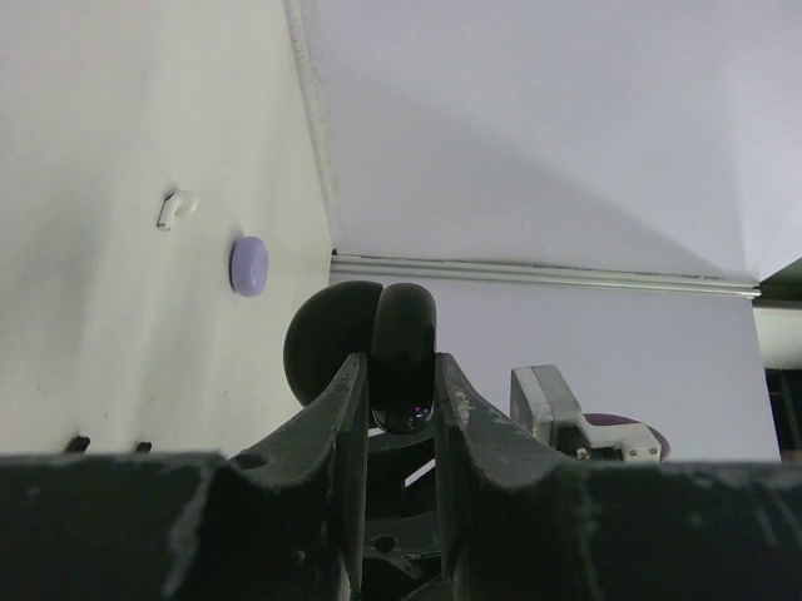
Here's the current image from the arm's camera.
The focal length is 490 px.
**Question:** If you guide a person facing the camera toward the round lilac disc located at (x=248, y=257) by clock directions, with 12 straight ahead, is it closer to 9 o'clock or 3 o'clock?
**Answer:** 3 o'clock

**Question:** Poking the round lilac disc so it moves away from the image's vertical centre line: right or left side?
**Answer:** right

